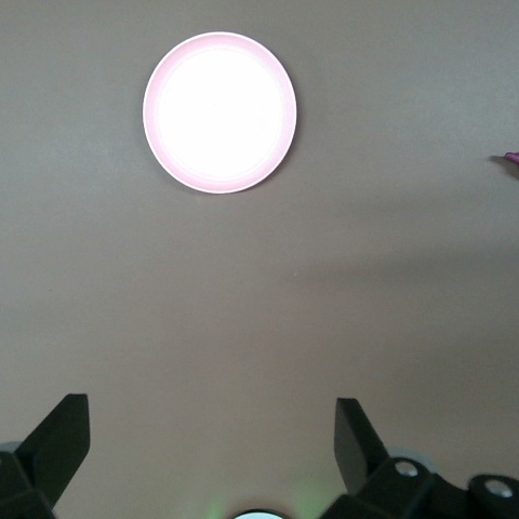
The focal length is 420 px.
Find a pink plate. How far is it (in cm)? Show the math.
Position in the image: (220, 110)
Edge pixels: (220, 32), (220, 193)
Size in pixels = 193 - 32 = 161 px
Physical size: about 19.7 cm
Distance from the camera = focal length * physical size / size in pixels = 420 * 19.7 / 161 = 51.4 cm
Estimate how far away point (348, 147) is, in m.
0.559
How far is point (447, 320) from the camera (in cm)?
60.4
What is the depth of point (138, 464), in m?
0.683
